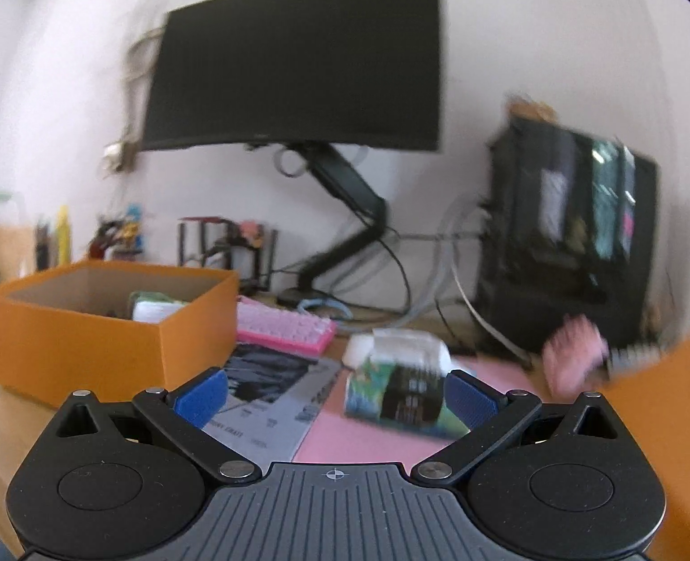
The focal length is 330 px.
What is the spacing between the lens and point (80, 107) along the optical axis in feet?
2.928

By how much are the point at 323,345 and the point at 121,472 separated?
1.547ft

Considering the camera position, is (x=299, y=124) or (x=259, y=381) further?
(x=299, y=124)

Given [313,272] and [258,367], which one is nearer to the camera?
[258,367]

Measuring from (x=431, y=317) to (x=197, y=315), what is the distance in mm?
528

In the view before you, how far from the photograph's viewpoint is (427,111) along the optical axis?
0.475 metres

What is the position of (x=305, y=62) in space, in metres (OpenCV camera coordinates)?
(-0.064, -0.375, 0.488)

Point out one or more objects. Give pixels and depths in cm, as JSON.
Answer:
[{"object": "pink mat", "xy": [381, 439], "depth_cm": 30.6}, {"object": "pink keyboard", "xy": [286, 333], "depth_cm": 51.6}, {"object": "tissue pack", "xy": [154, 306], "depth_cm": 32.5}, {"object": "printed sheet", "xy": [273, 394], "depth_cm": 37.1}, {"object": "orange box", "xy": [93, 335], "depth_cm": 22.6}]

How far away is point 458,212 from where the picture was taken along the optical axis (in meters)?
0.712

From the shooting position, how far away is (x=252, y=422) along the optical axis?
0.309 metres

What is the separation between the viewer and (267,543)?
3.7 centimetres

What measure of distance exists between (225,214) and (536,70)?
89.2cm

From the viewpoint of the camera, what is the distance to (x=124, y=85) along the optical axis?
810mm

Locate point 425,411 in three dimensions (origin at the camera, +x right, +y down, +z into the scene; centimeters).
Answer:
(7.9, 12.8, 30.5)

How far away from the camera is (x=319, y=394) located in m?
0.384

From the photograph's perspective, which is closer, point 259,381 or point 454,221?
point 259,381

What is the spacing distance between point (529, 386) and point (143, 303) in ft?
1.738

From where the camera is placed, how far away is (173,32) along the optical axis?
50.8 centimetres
